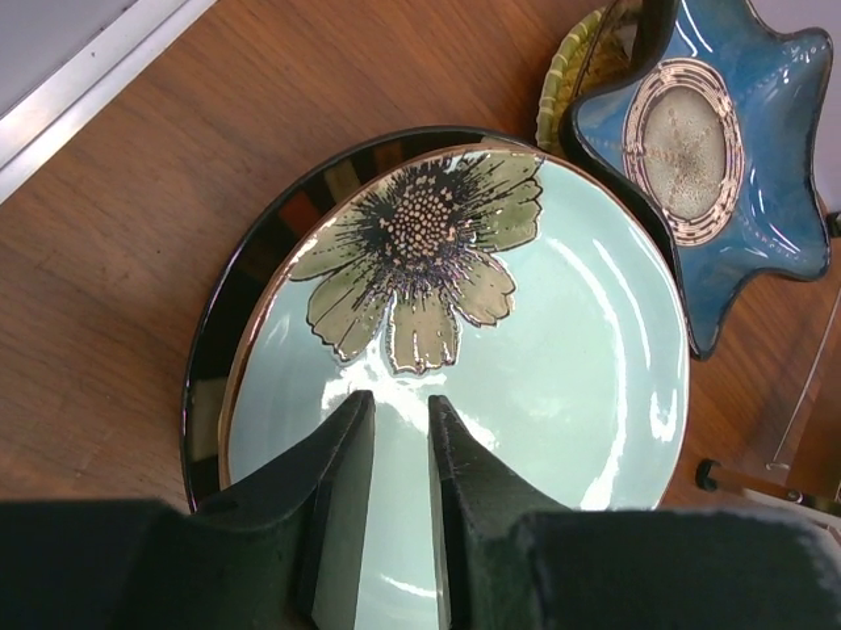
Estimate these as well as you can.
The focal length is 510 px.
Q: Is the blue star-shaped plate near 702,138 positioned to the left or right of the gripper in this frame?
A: My answer: right.
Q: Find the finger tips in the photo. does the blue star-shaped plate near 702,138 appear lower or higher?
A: The blue star-shaped plate near 702,138 is higher in the photo.
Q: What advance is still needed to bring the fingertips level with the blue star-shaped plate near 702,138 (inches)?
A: Around 7.7 in to go.
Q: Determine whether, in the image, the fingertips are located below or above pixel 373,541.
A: The fingertips appear above pixel 373,541 in the image.
